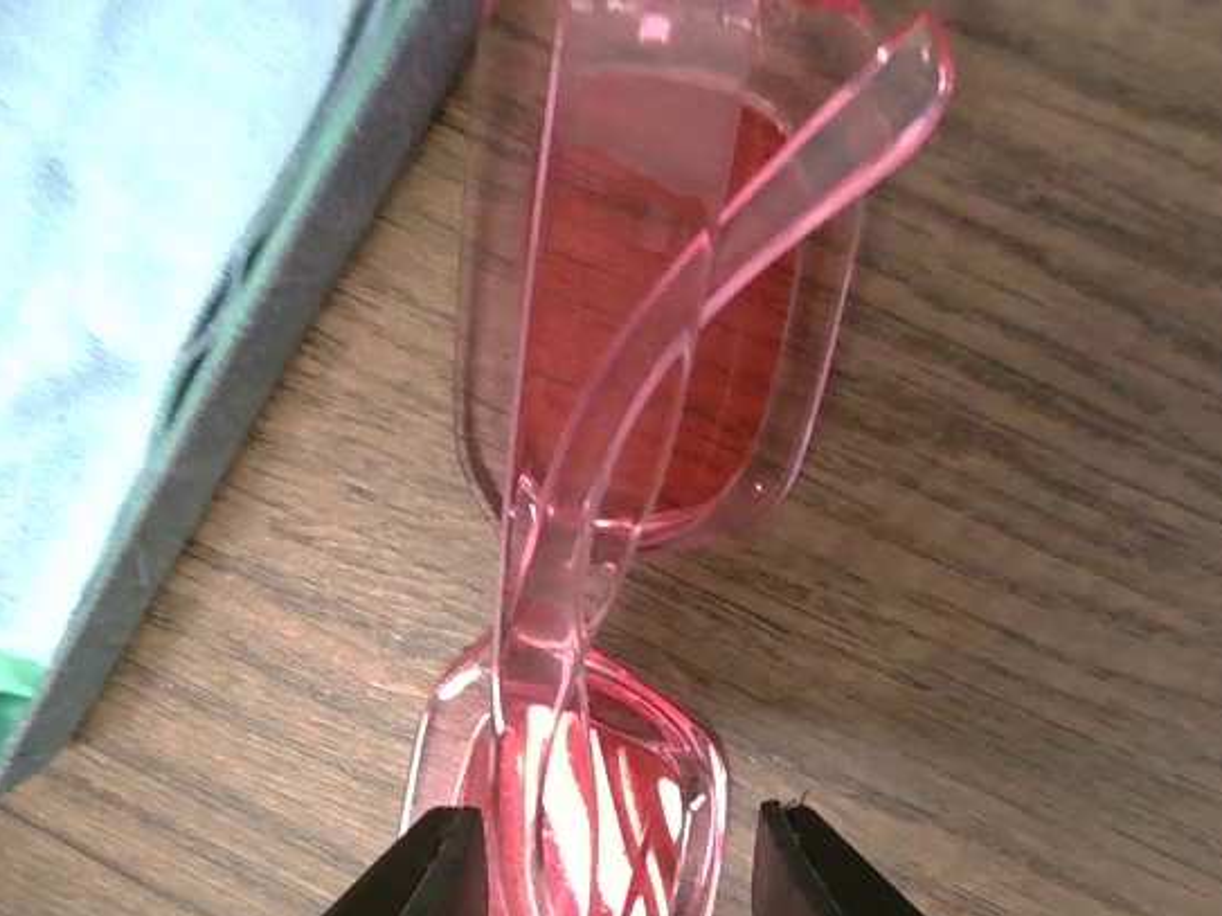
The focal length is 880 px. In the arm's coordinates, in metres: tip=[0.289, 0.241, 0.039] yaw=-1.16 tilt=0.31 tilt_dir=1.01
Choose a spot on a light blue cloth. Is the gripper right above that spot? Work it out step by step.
Light blue cloth: at (91, 151)
Where the gripper would land: (648, 764)
Error right in the image ≈ -0.076 m
Error up in the image ≈ 0.081 m
Image right, in the arm's axes = (cos(yaw), sin(yaw)) = (cos(-1.16), sin(-1.16)) = (0.399, -0.917)
Image up, in the arm's axes = (-sin(yaw), cos(yaw)) = (0.917, 0.399)
Move = error right × image right + error up × image up = -0.076 × (0.399, -0.917) + 0.081 × (0.917, 0.399) = (0.044, 0.102) m
Target = tip + move = (0.289, 0.241) + (0.044, 0.102) = (0.333, 0.343) m
Distance to move = √(0.044² + 0.102²) = 0.111 m
Lined up (within 0.02 m)? 0.111 ≥ 0.02, so no
